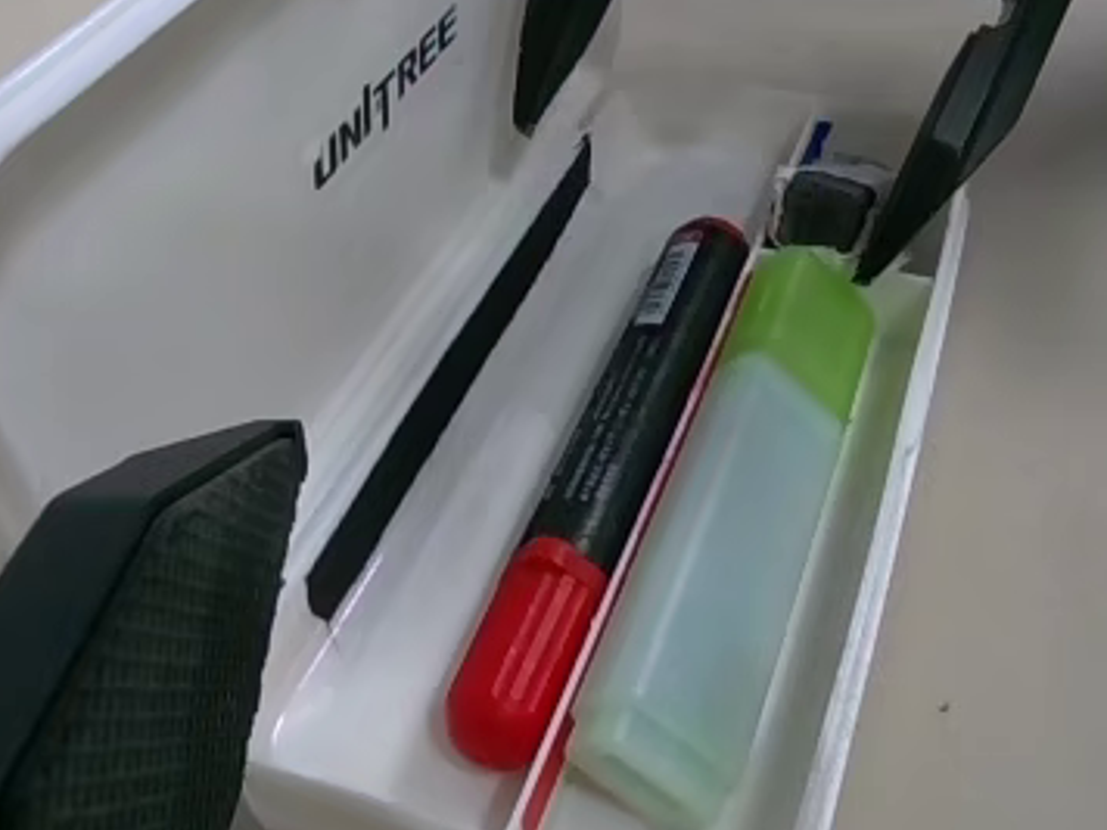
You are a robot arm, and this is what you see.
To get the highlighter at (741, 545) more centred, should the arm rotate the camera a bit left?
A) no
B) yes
A) no
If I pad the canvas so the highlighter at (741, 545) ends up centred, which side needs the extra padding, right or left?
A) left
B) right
B) right
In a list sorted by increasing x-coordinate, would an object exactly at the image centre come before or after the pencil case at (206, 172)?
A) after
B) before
A) after
